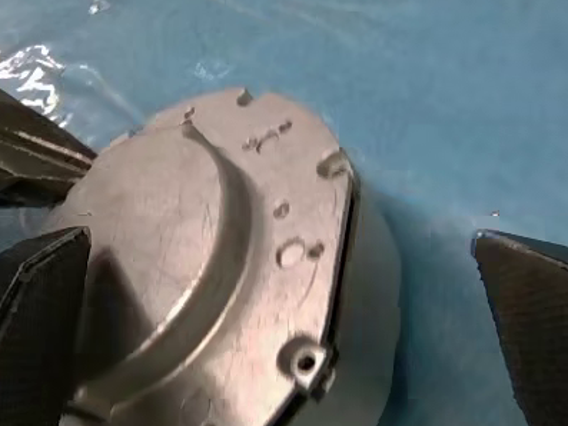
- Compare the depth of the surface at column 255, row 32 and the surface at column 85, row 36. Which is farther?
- The surface at column 85, row 36.
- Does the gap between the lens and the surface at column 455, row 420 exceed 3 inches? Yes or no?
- Yes.
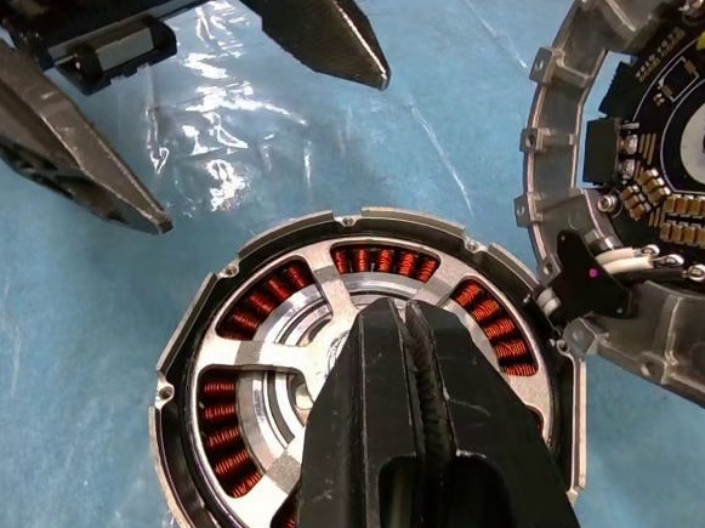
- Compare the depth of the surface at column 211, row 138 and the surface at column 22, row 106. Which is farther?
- The surface at column 211, row 138.
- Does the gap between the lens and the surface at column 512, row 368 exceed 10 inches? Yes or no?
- No.
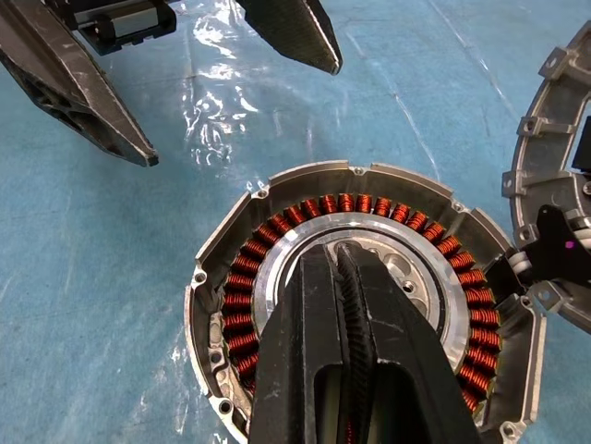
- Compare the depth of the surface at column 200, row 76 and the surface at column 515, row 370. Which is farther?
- The surface at column 200, row 76.
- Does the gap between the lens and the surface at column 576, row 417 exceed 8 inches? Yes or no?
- No.
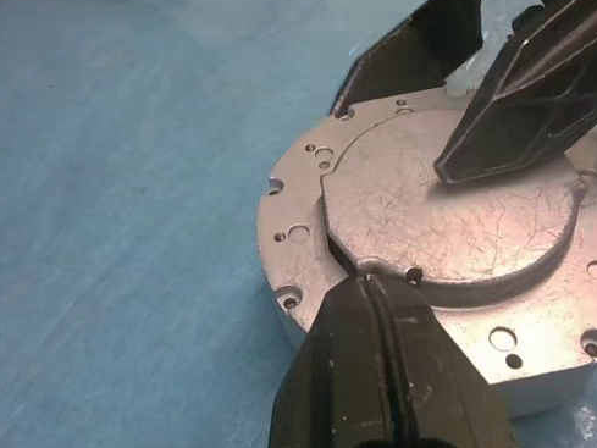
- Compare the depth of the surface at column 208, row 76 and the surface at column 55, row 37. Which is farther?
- The surface at column 55, row 37.
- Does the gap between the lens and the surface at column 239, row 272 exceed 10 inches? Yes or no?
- No.
